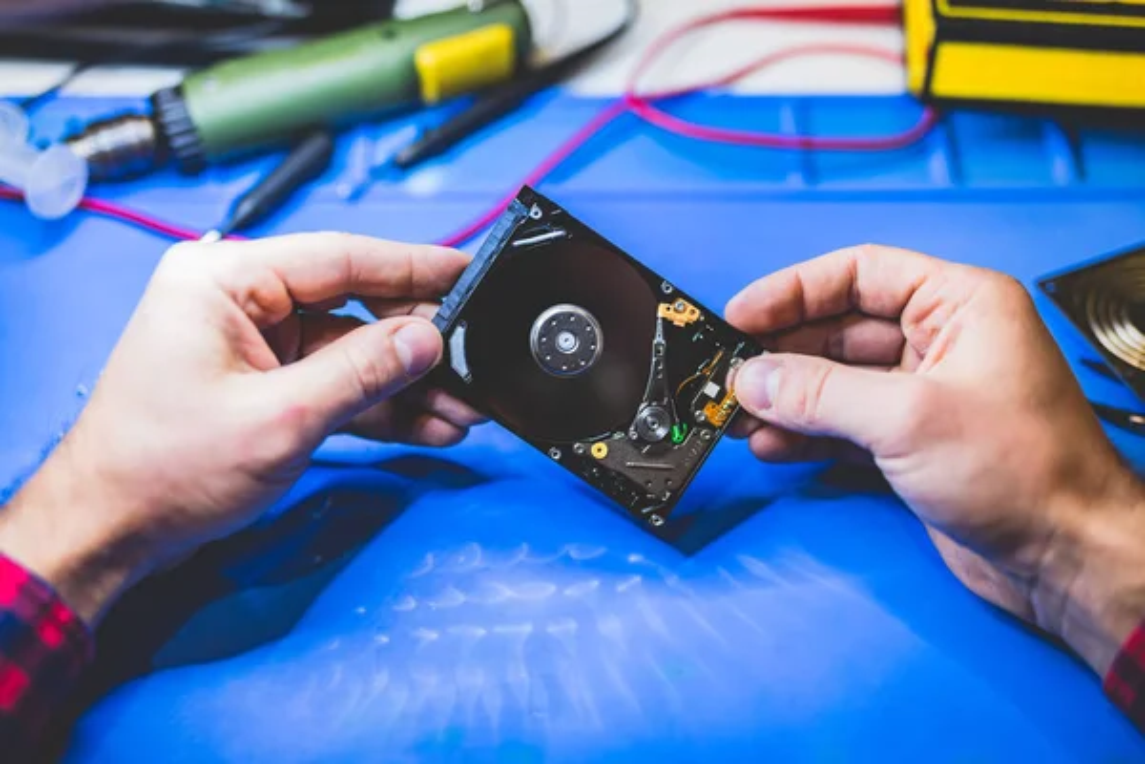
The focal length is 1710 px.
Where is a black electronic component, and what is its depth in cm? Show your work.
Pixel: (592, 358)
Opposite edges: (478, 254), (703, 461)
Size in the image = sqrt((703 - 478)**2 + (461 - 254)**2) = 306 px
Actual size ~ 10.6 cm
Distance = focal length * actual size / size in the image = 1710 * 10.6 / 306 = 59.2 cm
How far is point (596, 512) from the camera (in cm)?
61.5
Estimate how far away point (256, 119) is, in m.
0.663
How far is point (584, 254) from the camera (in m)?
0.595
